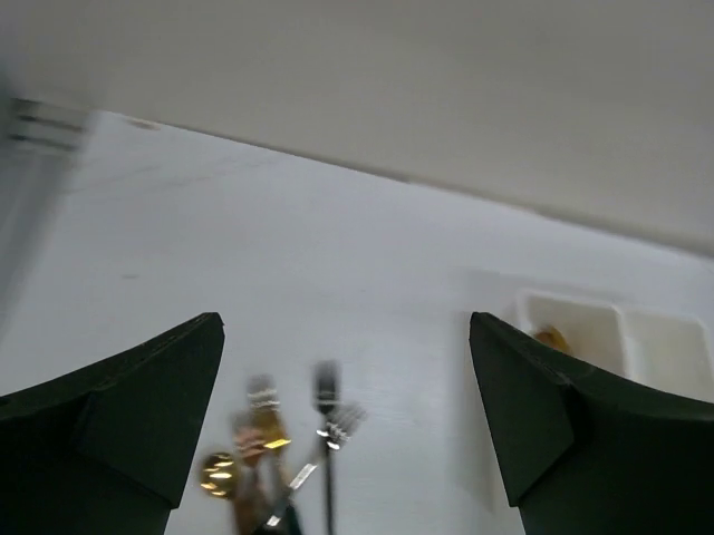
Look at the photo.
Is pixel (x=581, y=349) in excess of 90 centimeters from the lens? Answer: No.
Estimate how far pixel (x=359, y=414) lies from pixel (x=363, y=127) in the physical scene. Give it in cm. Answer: 35.1 centimeters.
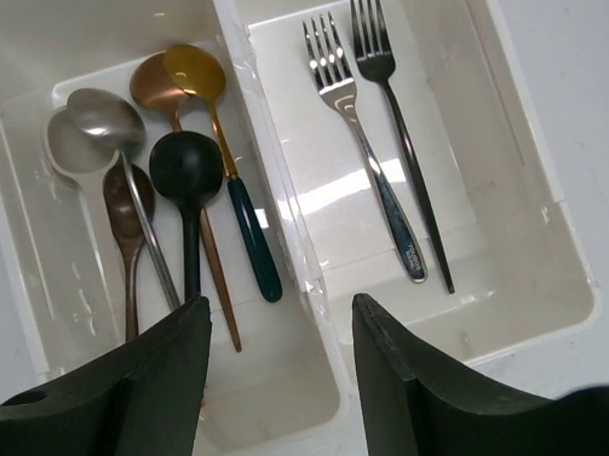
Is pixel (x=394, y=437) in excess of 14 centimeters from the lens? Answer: No.
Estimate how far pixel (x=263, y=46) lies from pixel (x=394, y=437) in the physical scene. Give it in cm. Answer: 31.1 centimeters.
